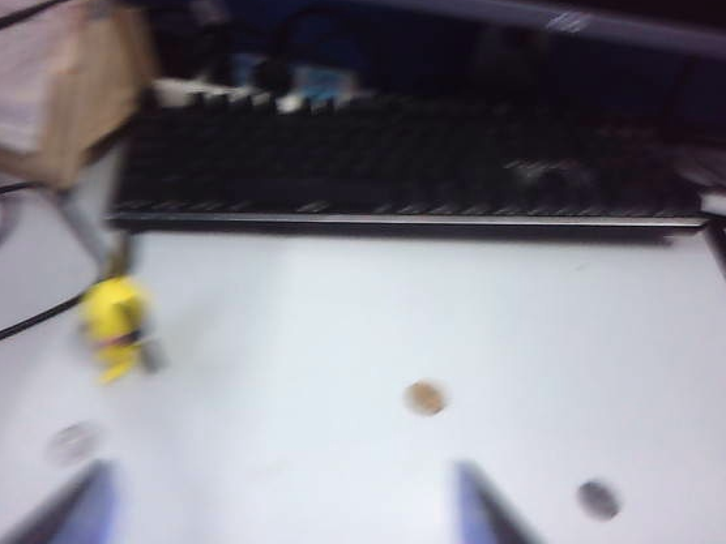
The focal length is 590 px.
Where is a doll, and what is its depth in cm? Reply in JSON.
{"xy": [118, 324], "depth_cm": 27.5}
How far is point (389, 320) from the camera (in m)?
0.36
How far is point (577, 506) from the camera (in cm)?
27.8
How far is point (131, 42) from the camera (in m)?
0.42
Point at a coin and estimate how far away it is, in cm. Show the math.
Pixel: (426, 398)
Edge pixels: (404, 397), (445, 397)
Size in the image = 445 - 404 = 41 px
Physical size ≈ 2.3 cm
Depth = focal length * physical size / size in the image = 590 * 2.3 / 41 = 33.1 cm
